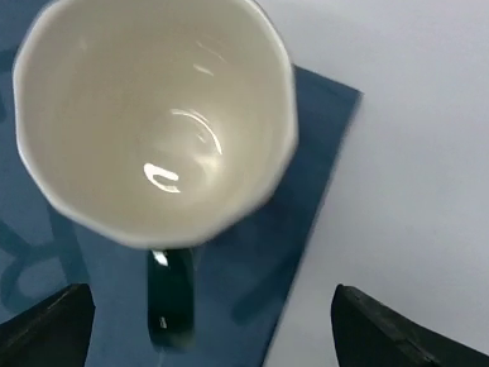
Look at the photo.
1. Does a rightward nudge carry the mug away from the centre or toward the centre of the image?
toward the centre
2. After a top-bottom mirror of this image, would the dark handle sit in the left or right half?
left
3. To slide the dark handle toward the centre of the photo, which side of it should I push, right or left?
left
